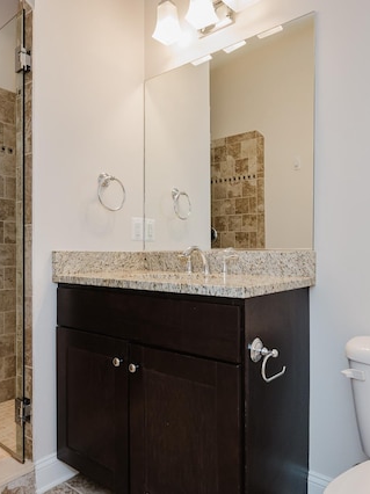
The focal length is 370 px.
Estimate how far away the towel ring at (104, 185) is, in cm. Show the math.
Edge pixels: (111, 174), (111, 211)
Actual span ≈ 18.5 cm
Span in pixels = 211 - 174 = 37 px
Distance = focal length × actual span / span in pixels = 370 × 18.5 / 37 = 185.0 cm
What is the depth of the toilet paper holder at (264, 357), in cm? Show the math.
Edge pixels: (255, 338), (278, 378)
Actual span ≈ 14.0 cm
Span in pixels = √((278 - 255)² + (378 - 338)²) = 46 px
Distance = focal length × actual span / span in pixels = 370 × 14.0 / 46 = 112.6 cm
